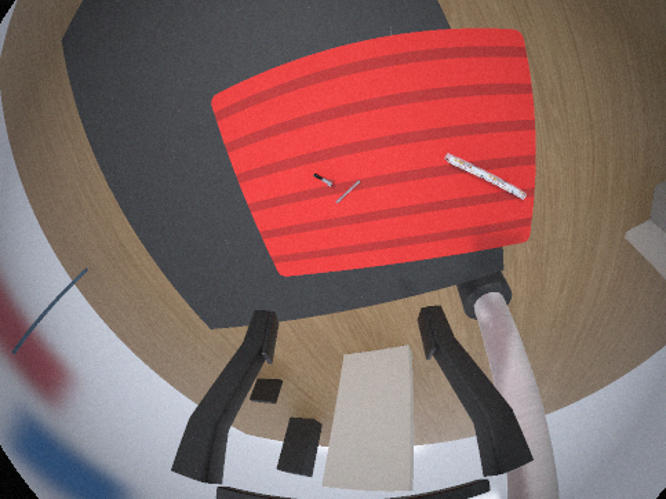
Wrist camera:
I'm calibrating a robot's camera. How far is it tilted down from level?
About 54 degrees
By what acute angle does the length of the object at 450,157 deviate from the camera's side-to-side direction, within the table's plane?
About 15 degrees
